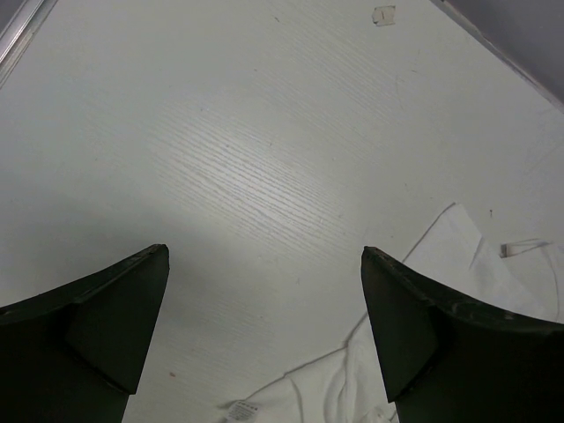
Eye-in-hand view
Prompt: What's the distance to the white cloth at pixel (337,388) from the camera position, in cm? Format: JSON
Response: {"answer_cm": 37.6}

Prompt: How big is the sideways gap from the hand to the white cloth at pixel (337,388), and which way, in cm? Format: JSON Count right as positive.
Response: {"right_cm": 7.4}

